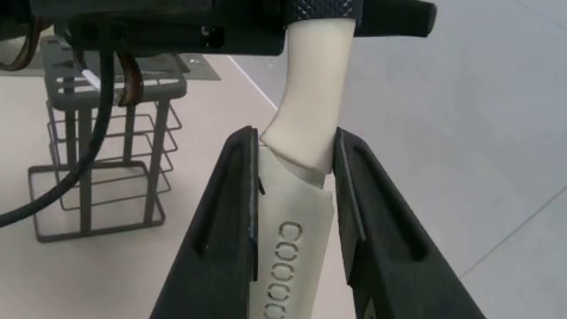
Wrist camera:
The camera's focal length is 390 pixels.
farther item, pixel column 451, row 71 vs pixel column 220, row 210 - Pixel column 451, row 71
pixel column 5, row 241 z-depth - 404 mm
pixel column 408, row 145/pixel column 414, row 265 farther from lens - Pixel column 408, row 145
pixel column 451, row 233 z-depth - 587 mm
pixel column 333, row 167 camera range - 119 mm
